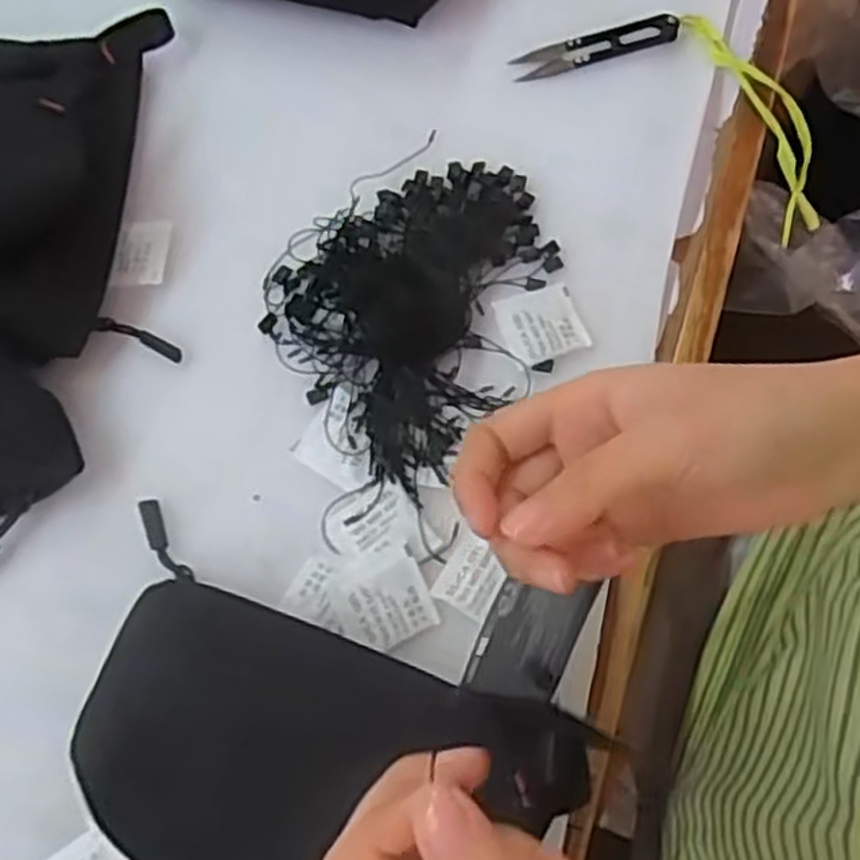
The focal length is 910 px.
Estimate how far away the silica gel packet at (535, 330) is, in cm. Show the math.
Endpoints: (498, 340), (578, 314)
Actual span ≈ 4.3 cm
Span in pixels = √((578 - 498)² + (340 - 314)²) = 84 px
Depth = focal length × actual span / span in pixels = 910 × 4.3 / 84 = 46.6 cm
